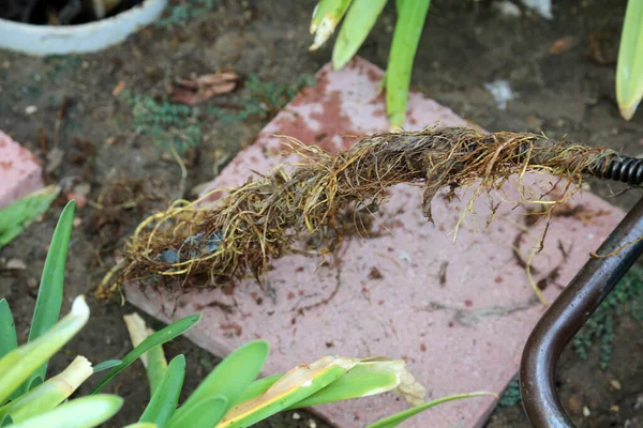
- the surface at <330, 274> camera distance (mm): 1049
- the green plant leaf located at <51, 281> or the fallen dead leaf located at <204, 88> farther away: fallen dead leaf
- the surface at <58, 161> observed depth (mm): 1141
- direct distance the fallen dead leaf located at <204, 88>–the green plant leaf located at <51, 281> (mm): 368
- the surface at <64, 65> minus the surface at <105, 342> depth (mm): 161
